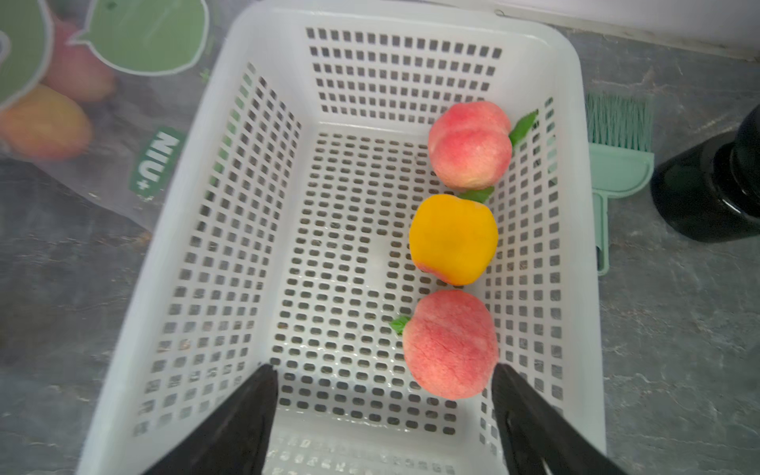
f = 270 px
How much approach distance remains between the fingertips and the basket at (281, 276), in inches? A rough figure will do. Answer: 6 in more.
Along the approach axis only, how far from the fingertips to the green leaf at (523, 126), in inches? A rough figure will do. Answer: Around 7 in forward.
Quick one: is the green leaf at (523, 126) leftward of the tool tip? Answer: no
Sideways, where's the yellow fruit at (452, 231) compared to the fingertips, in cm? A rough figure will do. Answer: Just about 5 cm to the right.
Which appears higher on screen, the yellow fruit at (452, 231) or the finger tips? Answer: The yellow fruit at (452, 231) is higher in the photo.
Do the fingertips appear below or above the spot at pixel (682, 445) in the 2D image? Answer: The fingertips appear above the spot at pixel (682, 445) in the 2D image.
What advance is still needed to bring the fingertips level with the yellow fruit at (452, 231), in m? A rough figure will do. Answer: 0.12 m or so.
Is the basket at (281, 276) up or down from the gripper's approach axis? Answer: Shift down.
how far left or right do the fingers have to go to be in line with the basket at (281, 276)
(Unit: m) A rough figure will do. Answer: Roughly 0.10 m to the left.
